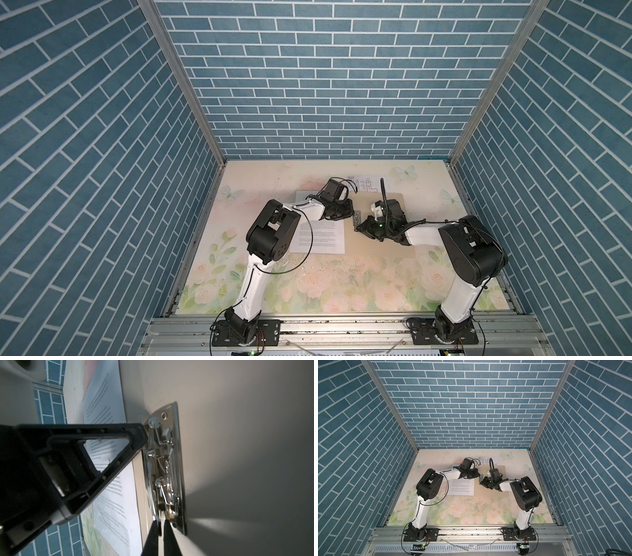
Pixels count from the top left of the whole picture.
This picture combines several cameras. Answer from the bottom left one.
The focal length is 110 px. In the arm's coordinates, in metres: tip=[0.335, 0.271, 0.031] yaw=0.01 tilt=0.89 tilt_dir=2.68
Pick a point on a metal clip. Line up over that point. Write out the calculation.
Metal clip: pixel (163, 461)
Spot straight below the gripper: (164, 521)
Gap right in the picture ~ 0.000 m
Gap up in the picture ~ 0.051 m
Picture right, in the arm's axes = (cos(yaw), sin(yaw)) = (cos(0.01), sin(0.01)) = (1.000, 0.010)
Picture up, in the arm's axes = (-sin(yaw), cos(yaw)) = (-0.010, 1.000)
Move = gap right * picture right + gap up * picture up = 0.000 * (1.000, 0.010) + 0.051 * (-0.010, 1.000) = (-0.001, 0.051) m
New position = tip + move = (0.335, 0.271) + (-0.001, 0.051) = (0.334, 0.322) m
Length of the move = sqrt((-0.001)**2 + 0.051**2) = 0.051 m
Lined up already (within 0.02 m)? 0.051 >= 0.02, so no
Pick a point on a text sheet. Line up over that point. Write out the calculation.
Text sheet: pixel (109, 410)
Spot straight below the gripper: (164, 521)
Gap right in the picture ~ -0.112 m
Gap up in the picture ~ 0.115 m
Picture right, in the arm's axes = (cos(yaw), sin(yaw)) = (cos(0.01), sin(0.01)) = (1.000, 0.010)
Picture up, in the arm's axes = (-sin(yaw), cos(yaw)) = (-0.010, 1.000)
Move = gap right * picture right + gap up * picture up = -0.112 * (1.000, 0.010) + 0.115 * (-0.010, 1.000) = (-0.113, 0.114) m
New position = tip + move = (0.335, 0.271) + (-0.113, 0.114) = (0.222, 0.385) m
Length of the move = sqrt((-0.113)**2 + 0.114**2) = 0.161 m
Lined up already (within 0.02 m)? 0.161 >= 0.02, so no
